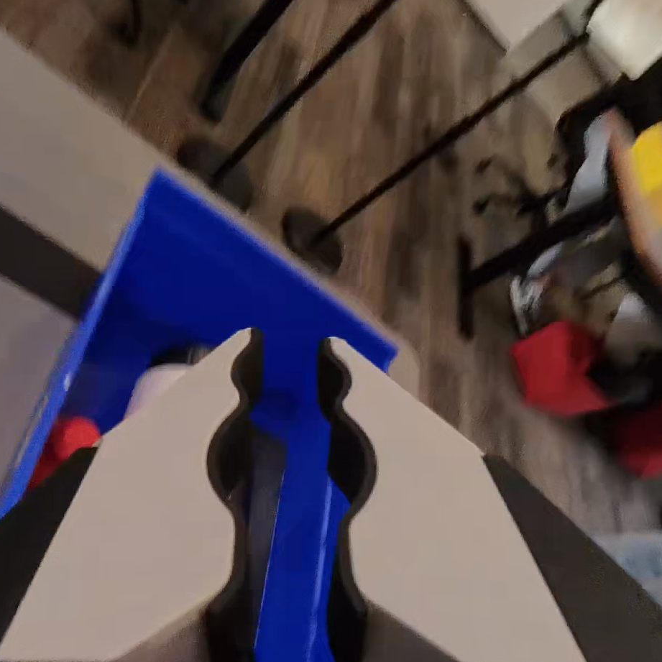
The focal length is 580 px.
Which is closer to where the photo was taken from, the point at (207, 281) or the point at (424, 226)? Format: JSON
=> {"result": "point at (207, 281)"}
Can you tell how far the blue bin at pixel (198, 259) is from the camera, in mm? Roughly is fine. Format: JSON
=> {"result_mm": 378}
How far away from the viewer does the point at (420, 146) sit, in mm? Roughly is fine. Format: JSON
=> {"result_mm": 2875}
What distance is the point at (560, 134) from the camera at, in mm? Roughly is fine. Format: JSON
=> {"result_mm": 3022}
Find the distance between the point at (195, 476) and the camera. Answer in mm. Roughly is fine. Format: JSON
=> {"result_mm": 86}
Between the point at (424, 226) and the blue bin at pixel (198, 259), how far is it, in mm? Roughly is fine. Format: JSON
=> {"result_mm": 2265}
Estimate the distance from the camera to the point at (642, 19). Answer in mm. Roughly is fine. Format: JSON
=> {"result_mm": 1314}
